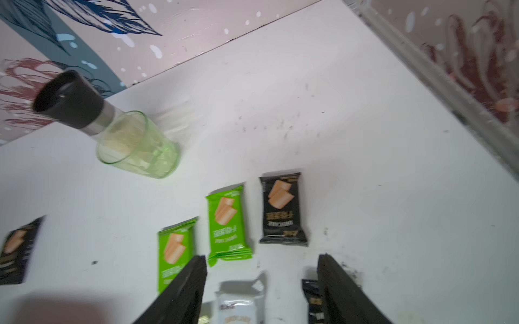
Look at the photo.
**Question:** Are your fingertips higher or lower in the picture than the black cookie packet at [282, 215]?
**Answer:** The fingertips are lower in the picture.

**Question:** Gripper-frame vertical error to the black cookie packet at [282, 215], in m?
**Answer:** Move the gripper 0.056 m down.

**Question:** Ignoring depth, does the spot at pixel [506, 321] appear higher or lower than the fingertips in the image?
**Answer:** In the image, the spot at pixel [506, 321] appears lower than the fingertips.

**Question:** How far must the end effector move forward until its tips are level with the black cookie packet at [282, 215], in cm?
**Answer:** Looks like 9.6 cm.

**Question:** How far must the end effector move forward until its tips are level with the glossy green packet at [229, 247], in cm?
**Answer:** Looks like 8.0 cm.

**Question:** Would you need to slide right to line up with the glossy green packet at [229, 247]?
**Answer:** No

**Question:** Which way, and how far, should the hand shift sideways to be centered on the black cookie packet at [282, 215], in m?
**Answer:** I'd say 0.024 m right.

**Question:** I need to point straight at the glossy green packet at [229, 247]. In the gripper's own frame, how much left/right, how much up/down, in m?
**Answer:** You'd move 0.034 m left and 0.087 m down.

